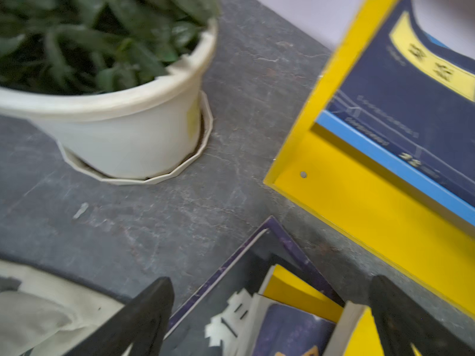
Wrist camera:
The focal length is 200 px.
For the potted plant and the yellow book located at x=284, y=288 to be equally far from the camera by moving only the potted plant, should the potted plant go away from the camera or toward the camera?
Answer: Away from the camera.
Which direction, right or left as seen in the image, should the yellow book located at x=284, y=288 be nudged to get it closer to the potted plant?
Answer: Left.
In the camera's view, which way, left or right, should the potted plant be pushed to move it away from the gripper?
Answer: Left.
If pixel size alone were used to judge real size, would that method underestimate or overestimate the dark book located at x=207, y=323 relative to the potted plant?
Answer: Underestimate.
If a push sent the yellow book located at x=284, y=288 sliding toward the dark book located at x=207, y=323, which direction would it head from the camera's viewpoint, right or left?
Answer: Left.
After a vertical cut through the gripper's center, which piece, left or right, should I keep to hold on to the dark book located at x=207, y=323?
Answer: Left.
